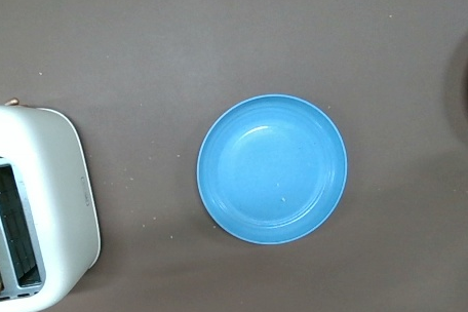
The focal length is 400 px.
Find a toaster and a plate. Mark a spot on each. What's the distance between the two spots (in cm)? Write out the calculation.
Toaster: at (17, 153), depth ≈ 39.3 cm
Plate: at (273, 158), depth ≈ 54.0 cm
Difference in the image plane ≈ 28.9 cm
Depth difference = 54.0 - 39.3 = 14.7 cm
Distance = sqrt(difference in the image plane^2 + depth difference^2) = sqrt(28.9^2 + 14.7^2) = 32.4 cm
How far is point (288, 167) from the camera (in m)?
0.541
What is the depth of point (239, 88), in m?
0.529
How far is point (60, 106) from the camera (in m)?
0.538
